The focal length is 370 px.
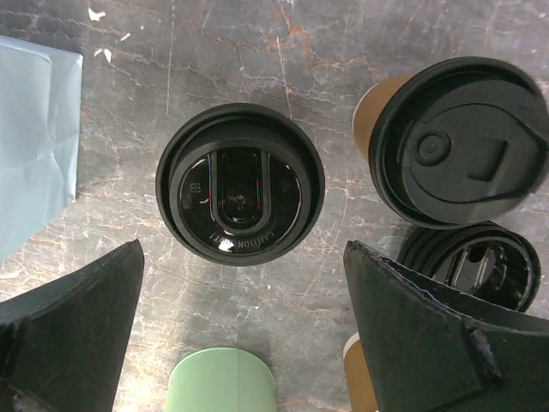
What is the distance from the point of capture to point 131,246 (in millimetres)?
134

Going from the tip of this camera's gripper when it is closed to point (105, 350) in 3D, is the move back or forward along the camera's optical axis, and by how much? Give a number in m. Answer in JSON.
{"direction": "back", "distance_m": 0.042}

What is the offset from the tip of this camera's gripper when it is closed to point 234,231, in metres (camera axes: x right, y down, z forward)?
(-0.008, -0.004, 0.040)

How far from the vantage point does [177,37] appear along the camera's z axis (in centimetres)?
24.6

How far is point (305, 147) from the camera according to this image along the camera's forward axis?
7.31 inches

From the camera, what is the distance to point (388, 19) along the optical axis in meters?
0.25

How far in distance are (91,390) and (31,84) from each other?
6.35 inches

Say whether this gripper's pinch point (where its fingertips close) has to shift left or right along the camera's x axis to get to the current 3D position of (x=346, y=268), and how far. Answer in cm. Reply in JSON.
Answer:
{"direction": "right", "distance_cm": 4.1}

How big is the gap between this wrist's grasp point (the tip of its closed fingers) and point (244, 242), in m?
0.04

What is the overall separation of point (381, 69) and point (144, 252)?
0.759ft

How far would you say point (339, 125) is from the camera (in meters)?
0.28

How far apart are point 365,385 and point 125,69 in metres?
0.30

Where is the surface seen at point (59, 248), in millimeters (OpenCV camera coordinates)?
(-180, 36, 297)

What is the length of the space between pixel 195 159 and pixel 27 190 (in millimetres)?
103

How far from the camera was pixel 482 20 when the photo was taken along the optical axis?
0.26 m

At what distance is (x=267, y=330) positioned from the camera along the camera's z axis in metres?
0.35

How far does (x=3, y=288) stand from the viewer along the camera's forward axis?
306mm

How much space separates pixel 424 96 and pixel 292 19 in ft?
0.38

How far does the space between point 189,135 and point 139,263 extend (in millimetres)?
68

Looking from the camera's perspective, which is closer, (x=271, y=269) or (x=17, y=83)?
(x=17, y=83)

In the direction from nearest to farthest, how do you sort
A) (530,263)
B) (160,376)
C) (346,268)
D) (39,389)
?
(39,389) → (346,268) → (530,263) → (160,376)

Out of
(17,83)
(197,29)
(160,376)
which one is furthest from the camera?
(160,376)

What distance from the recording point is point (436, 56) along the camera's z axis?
267mm

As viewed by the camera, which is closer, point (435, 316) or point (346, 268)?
point (435, 316)

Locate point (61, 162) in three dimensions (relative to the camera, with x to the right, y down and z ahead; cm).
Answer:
(-14.5, -3.0, 24.1)

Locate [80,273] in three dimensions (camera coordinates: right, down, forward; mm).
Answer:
(-56, 20, 103)

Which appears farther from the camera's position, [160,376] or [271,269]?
[160,376]
